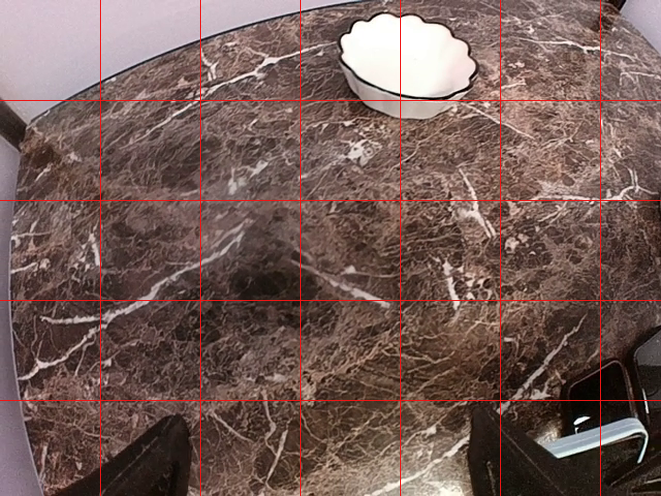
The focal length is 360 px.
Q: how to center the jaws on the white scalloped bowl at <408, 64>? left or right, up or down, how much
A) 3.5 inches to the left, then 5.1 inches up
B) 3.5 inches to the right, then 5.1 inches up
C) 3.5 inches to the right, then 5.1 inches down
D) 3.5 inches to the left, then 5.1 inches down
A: B) 3.5 inches to the right, then 5.1 inches up
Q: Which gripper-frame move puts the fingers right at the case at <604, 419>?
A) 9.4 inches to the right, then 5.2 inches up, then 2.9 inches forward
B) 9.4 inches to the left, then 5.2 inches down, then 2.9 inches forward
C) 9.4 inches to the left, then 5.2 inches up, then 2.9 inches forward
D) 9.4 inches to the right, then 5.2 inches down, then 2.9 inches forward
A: D) 9.4 inches to the right, then 5.2 inches down, then 2.9 inches forward
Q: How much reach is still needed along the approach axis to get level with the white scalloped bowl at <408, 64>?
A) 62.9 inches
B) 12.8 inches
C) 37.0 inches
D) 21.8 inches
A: B) 12.8 inches
